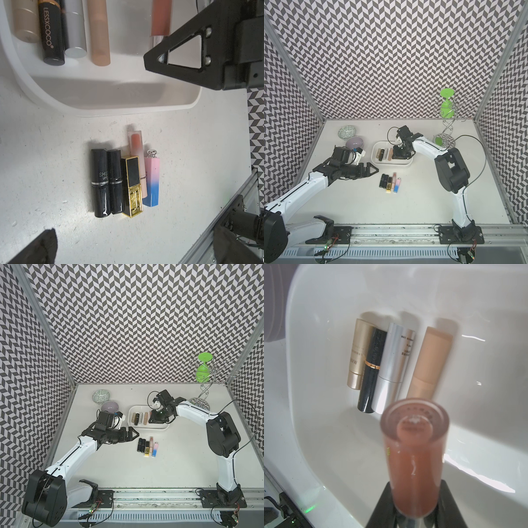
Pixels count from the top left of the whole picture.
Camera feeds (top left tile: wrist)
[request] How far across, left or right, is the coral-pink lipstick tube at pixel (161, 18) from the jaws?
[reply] right by 3.5 centimetres
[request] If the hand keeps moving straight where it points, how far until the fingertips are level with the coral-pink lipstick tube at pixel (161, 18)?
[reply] around 14.2 centimetres
